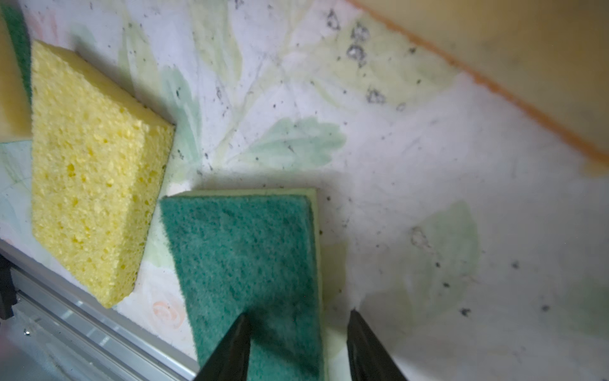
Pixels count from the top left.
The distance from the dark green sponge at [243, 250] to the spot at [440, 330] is 3.4 inches.
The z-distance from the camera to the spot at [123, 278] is 5.2 inches.
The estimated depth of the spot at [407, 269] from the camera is 3.4 inches.
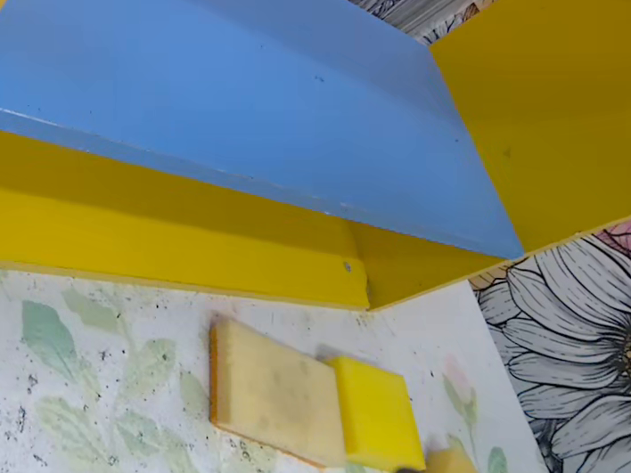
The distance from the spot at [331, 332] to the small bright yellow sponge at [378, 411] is 2.9 inches.
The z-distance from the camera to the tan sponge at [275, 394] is 18.2 inches.
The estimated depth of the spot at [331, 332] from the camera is 23.1 inches.
